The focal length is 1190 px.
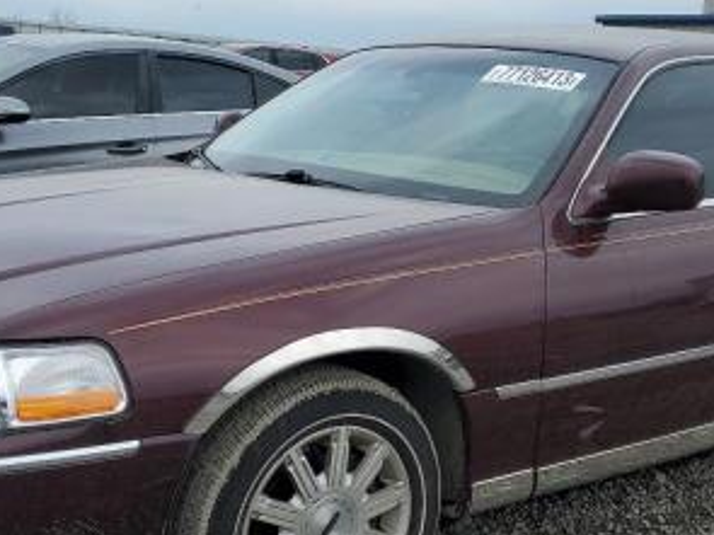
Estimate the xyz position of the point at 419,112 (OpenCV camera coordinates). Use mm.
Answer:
(207, -505, 3942)

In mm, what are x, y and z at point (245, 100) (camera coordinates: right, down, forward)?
(-723, -1083, 7859)

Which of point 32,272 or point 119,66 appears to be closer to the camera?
point 32,272

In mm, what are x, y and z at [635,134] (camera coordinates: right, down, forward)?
(861, -410, 3703)

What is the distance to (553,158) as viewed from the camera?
11.6 feet

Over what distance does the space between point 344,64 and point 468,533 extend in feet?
6.03

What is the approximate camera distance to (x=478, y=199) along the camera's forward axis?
3446 mm

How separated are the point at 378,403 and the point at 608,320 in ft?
2.74

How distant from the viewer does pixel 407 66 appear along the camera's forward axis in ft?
13.9

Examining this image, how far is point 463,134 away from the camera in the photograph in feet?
12.3

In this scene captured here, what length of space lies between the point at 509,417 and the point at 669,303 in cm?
70

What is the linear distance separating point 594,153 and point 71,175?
67.8 inches

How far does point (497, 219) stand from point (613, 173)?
37 centimetres

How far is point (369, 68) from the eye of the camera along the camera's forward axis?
440 centimetres

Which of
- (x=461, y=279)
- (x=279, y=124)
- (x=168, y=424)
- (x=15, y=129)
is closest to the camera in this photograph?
(x=168, y=424)

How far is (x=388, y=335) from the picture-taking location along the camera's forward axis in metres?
2.98

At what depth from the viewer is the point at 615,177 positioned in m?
3.37

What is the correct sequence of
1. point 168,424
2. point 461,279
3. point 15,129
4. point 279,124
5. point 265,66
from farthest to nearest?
point 265,66 → point 15,129 → point 279,124 → point 461,279 → point 168,424

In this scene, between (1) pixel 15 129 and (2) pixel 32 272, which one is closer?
(2) pixel 32 272

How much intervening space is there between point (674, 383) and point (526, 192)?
81 centimetres

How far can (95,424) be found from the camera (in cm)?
257

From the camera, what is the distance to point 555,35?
14.0ft

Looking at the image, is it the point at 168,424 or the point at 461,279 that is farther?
the point at 461,279
